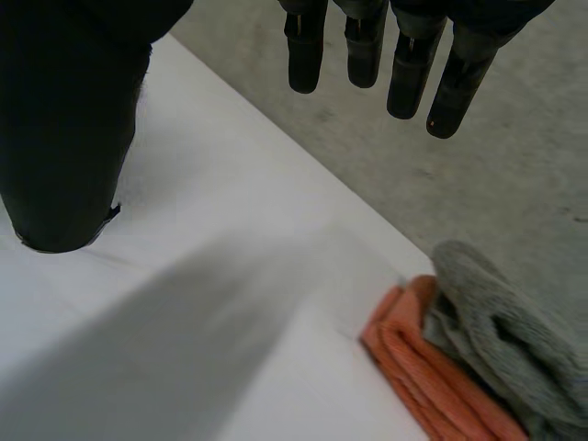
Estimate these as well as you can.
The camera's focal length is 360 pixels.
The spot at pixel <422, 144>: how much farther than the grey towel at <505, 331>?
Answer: Something like 38.2 cm.
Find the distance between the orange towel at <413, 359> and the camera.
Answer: Depth: 29.0 cm.
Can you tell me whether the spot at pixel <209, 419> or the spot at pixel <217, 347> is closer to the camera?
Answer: That would be the spot at pixel <209, 419>.
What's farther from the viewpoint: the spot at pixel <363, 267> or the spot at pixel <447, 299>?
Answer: That would be the spot at pixel <363, 267>.
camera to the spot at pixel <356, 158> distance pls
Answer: Looks like 66.5 cm.
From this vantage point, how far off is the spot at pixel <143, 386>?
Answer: That's 18.8 cm.
